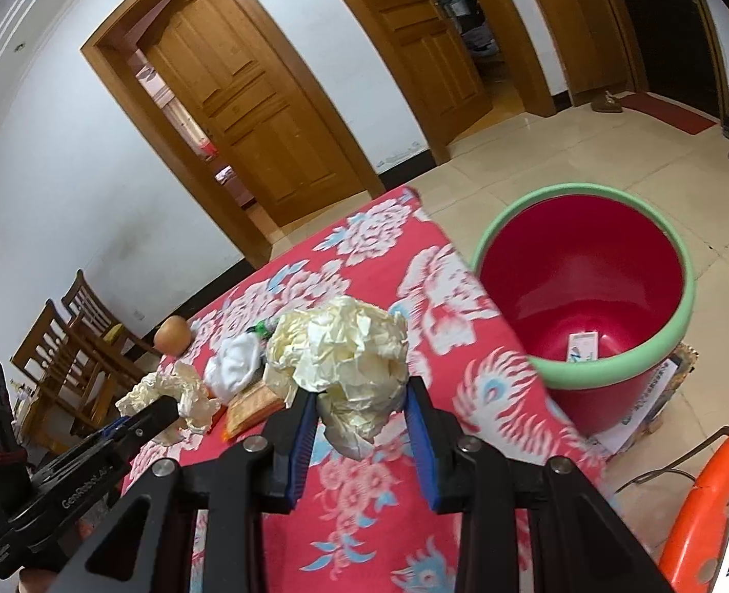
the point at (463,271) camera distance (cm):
27.9
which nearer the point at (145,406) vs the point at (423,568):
point at (423,568)
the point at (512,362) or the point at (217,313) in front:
point at (512,362)
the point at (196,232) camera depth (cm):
178.6
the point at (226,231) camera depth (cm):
182.0
